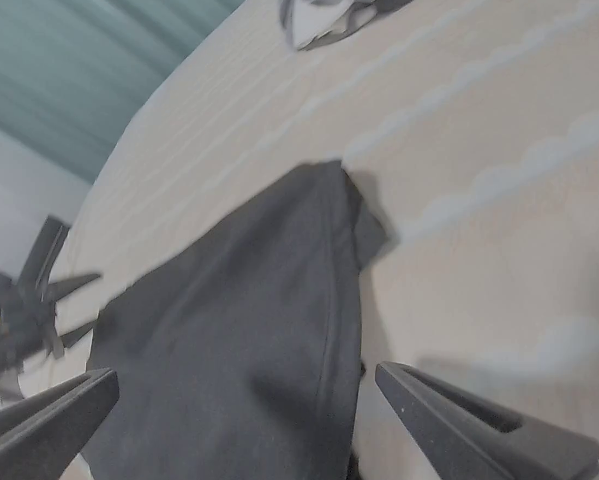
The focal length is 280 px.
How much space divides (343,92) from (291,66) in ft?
0.42

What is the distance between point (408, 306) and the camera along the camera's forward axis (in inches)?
5.03

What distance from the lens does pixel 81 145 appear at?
1800 millimetres

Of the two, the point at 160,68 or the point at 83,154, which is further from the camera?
the point at 83,154

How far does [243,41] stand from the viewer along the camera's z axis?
536 mm

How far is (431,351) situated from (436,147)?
0.350 feet

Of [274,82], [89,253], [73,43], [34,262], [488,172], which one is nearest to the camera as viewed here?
[488,172]

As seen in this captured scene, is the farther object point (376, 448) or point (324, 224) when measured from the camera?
point (324, 224)

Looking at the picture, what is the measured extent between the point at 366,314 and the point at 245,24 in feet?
2.61

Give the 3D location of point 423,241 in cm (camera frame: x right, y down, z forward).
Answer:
(6.1, 0.1, 13.7)

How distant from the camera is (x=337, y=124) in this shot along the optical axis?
21.2 cm

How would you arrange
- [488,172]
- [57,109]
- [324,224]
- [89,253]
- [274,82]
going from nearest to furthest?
[488,172] < [324,224] < [274,82] < [89,253] < [57,109]

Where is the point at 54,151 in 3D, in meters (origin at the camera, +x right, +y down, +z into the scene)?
(-2.077, -0.769, 1.789)

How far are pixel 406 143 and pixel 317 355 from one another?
13.0 centimetres

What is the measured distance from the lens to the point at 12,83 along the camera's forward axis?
1.18m

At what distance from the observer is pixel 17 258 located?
1637 mm

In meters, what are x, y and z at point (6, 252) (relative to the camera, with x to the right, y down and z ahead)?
(-2.392, 0.127, 1.559)

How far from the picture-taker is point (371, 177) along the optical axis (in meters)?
0.17

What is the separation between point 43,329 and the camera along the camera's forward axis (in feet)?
0.75

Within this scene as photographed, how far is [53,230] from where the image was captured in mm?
1834

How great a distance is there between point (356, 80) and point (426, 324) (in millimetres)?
198

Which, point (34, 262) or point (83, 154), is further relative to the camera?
point (83, 154)

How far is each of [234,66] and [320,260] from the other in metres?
0.48
